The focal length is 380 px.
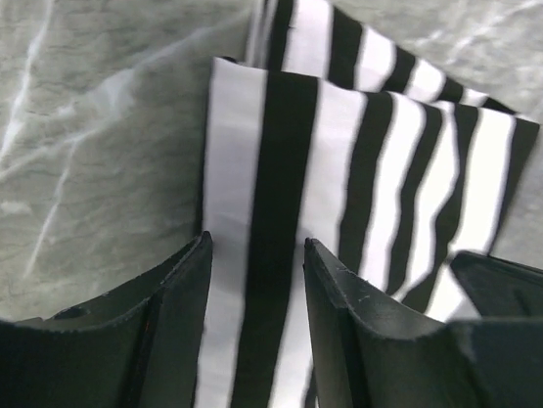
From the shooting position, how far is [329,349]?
0.276 ft

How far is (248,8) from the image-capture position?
0.146 metres

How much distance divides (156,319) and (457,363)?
0.063 meters

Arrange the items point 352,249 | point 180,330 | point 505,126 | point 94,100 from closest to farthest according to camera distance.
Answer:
point 180,330 < point 94,100 < point 352,249 < point 505,126

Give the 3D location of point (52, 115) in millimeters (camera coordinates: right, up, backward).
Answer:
(-76, 30, -131)

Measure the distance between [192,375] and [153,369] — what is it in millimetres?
41

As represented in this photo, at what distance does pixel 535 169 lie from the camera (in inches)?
12.29

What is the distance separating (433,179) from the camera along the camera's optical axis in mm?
192

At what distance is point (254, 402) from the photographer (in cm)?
17.8

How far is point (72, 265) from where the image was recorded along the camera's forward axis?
0.518ft

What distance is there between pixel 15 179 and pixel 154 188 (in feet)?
0.161

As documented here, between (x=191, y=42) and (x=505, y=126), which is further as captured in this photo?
(x=505, y=126)

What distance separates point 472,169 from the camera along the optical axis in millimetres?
201

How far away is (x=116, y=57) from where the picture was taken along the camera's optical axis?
132 mm

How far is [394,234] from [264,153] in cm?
8.8

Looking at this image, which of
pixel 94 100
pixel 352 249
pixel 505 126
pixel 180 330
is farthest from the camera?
pixel 505 126

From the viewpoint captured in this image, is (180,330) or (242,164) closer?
(180,330)

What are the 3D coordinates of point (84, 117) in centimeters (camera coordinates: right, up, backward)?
(-6.7, 3.1, -13.6)

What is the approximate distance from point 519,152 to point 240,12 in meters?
0.166

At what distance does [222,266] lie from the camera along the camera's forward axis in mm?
155

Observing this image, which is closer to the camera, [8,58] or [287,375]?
[8,58]

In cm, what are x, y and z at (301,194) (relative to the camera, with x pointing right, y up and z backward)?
(1.2, 0.4, -14.9)

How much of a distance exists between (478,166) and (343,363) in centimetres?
17.3
